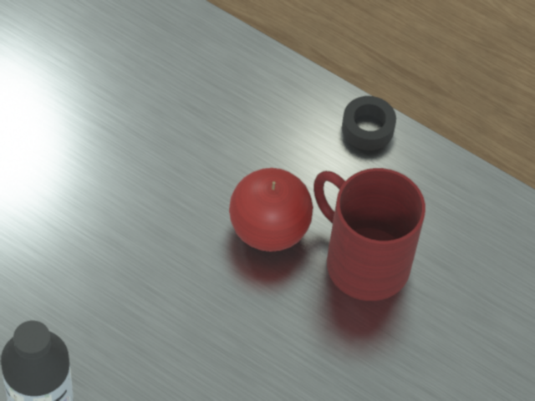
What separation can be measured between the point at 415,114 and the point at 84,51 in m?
1.144

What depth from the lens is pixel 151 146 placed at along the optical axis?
1.643 meters

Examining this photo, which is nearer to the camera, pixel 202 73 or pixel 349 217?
pixel 349 217

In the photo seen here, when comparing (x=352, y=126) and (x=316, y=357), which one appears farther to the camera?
(x=352, y=126)

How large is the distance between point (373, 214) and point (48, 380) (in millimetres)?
362

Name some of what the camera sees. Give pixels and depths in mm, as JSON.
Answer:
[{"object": "bottle", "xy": [36, 365], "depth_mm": 1388}]

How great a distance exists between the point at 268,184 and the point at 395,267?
0.139 m

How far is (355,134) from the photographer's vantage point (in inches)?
64.58

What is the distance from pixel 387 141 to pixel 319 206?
121 mm

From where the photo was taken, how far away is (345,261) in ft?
5.005

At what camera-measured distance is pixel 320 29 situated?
111.96 inches

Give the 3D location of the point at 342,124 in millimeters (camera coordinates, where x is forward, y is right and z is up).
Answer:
(1661, 74, 75)

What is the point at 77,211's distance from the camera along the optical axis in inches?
62.97

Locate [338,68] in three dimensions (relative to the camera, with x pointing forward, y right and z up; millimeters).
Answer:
(2802, 119, 219)

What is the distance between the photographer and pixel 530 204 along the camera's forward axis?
1631 mm

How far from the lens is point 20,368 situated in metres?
1.391

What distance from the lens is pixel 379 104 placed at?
1.661 m

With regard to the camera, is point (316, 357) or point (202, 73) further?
point (202, 73)
